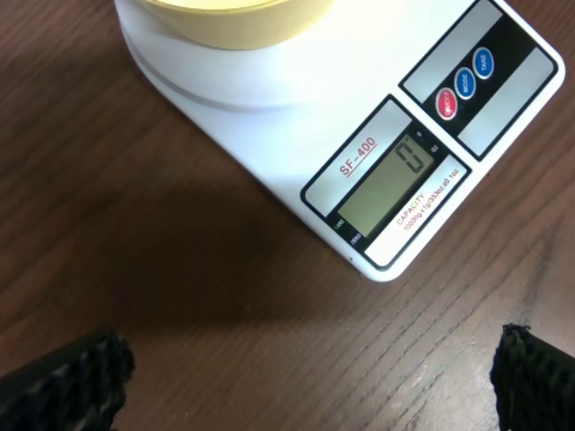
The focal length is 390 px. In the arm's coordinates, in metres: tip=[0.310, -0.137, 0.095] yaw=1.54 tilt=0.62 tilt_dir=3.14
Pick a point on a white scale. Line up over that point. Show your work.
White scale: pixel (369, 114)
Where the gripper would land: (316, 315)
Gap right in the image ≈ 0.025 m
Gap up in the image ≈ 0.097 m
Image right, in the arm's axes = (cos(yaw), sin(yaw)) = (cos(1.54), sin(1.54)) = (0.031, 1.000)
Image up, in the arm's axes = (-sin(yaw), cos(yaw)) = (-1.000, 0.031)
Move = gap right * image right + gap up * image up = 0.025 * (0.031, 1.000) + 0.097 * (-1.000, 0.031) = (-0.096, 0.028) m
Target = tip + move = (0.310, -0.137) + (-0.096, 0.028) = (0.214, -0.109) m
Length of the move = sqrt((-0.096)^2 + 0.028^2) = 0.100 m
Lined up to begin with (within 0.02 m)? 0.100 >= 0.02, so no
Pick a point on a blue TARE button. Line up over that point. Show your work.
Blue TARE button: pixel (484, 58)
Where the gripper would land: (316, 315)
Gap right in the image ≈ 0.083 m
Gap up in the image ≈ 0.128 m
Image right, in the arm's axes = (cos(yaw), sin(yaw)) = (cos(1.54), sin(1.54)) = (0.031, 1.000)
Image up, in the arm's axes = (-sin(yaw), cos(yaw)) = (-1.000, 0.031)
Move = gap right * image right + gap up * image up = 0.083 * (0.031, 1.000) + 0.128 * (-1.000, 0.031) = (-0.125, 0.087) m
Target = tip + move = (0.310, -0.137) + (-0.125, 0.087) = (0.185, -0.050) m
Length of the move = sqrt((-0.125)^2 + 0.087^2) = 0.152 m
Lined up to begin with (within 0.02 m)? 0.152 >= 0.02, so no
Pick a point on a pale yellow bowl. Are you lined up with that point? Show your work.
Pale yellow bowl: pixel (229, 24)
Where the gripper would land: (316, 315)
Gap right in the image ≈ -0.031 m
Gap up in the image ≈ 0.107 m
Image right, in the arm's axes = (cos(yaw), sin(yaw)) = (cos(1.54), sin(1.54)) = (0.031, 1.000)
Image up, in the arm's axes = (-sin(yaw), cos(yaw)) = (-1.000, 0.031)
Move = gap right * image right + gap up * image up = -0.031 * (0.031, 1.000) + 0.107 * (-1.000, 0.031) = (-0.108, -0.028) m
Target = tip + move = (0.310, -0.137) + (-0.108, -0.028) = (0.202, -0.165) m
Length of the move = sqrt((-0.108)^2 + (-0.028)^2) = 0.112 m
Lined up (within 0.02 m)? 0.112 >= 0.02, so no
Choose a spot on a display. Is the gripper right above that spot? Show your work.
Display: pixel (406, 162)
Where the gripper would land: (316, 315)
Gap right in the image ≈ 0.043 m
Gap up in the image ≈ 0.074 m
Image right, in the arm's axes = (cos(yaw), sin(yaw)) = (cos(1.54), sin(1.54)) = (0.031, 1.000)
Image up, in the arm's axes = (-sin(yaw), cos(yaw)) = (-1.000, 0.031)
Move = gap right * image right + gap up * image up = 0.043 * (0.031, 1.000) + 0.074 * (-1.000, 0.031) = (-0.073, 0.045) m
Target = tip + move = (0.310, -0.137) + (-0.073, 0.045) = (0.237, -0.092) m
Length of the move = sqrt((-0.073)^2 + 0.045^2) = 0.086 m
Lined up (within 0.02 m)? 0.086 >= 0.02, so no
